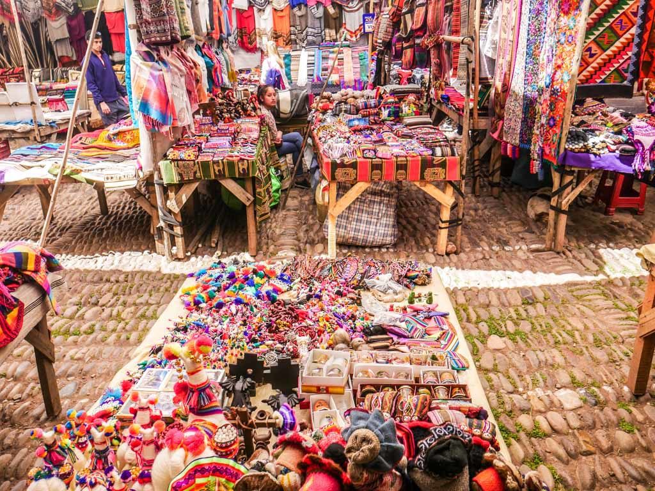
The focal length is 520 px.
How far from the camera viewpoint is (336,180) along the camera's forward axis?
4961 mm

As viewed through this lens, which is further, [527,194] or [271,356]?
[527,194]

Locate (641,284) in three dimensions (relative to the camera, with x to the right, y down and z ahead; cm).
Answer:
(282, 35, 464)

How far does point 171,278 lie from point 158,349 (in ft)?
7.27

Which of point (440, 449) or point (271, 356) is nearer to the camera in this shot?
point (440, 449)

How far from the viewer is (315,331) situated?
3.05 m

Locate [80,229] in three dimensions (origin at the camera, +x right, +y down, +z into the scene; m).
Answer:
(-2.93, -0.19, 6.16)

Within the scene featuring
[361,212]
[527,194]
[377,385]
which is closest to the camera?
[377,385]

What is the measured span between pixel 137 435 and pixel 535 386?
2.57 m

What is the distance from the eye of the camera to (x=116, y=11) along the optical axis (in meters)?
9.93

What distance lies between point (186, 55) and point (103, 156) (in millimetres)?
1417

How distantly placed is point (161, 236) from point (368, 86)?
6.02m

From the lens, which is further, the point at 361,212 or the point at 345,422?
the point at 361,212

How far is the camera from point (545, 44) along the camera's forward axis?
16.6ft

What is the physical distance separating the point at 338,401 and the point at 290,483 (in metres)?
0.82

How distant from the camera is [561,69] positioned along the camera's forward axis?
4.79m

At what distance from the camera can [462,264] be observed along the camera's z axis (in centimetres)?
520

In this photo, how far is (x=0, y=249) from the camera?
2.86 meters

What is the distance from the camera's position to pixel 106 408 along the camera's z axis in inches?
90.5

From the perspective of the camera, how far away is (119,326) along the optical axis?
426 centimetres

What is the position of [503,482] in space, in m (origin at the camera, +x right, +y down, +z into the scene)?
(0.54, 0.73, 1.60)

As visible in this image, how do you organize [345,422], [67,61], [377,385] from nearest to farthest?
[345,422] < [377,385] < [67,61]

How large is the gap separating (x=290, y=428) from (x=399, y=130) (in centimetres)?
431
